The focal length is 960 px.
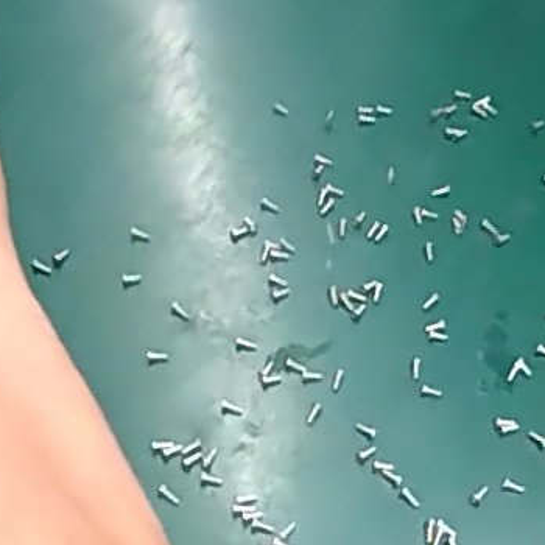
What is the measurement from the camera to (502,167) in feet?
0.79

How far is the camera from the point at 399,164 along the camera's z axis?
0.796 feet

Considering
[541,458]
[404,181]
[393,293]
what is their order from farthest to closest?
1. [404,181]
2. [393,293]
3. [541,458]

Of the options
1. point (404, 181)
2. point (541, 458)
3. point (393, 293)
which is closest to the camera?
point (541, 458)

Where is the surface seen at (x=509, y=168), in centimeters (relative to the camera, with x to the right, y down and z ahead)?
(6.0, -2.6, 23.9)

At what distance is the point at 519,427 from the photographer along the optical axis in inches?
7.66

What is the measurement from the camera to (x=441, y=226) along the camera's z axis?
0.751 ft

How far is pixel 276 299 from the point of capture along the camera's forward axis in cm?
21.6

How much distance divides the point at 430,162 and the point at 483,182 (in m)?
0.01

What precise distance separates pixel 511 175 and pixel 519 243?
0.02m

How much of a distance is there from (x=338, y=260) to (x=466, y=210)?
0.03 meters

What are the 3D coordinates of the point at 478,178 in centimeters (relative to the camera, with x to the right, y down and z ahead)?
(5.1, -2.3, 23.7)

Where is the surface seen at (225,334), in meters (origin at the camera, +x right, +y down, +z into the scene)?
(-0.010, 0.013, 0.210)

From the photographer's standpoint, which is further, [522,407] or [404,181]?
[404,181]

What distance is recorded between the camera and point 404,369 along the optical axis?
0.20m

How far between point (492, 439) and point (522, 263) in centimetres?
4.7

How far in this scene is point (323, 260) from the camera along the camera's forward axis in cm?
22.2

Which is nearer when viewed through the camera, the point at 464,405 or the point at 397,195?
the point at 464,405

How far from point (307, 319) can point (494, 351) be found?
42mm

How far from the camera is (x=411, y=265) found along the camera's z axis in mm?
221

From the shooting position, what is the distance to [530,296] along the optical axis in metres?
0.21

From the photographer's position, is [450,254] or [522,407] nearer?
[522,407]

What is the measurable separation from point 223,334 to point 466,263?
0.194 ft
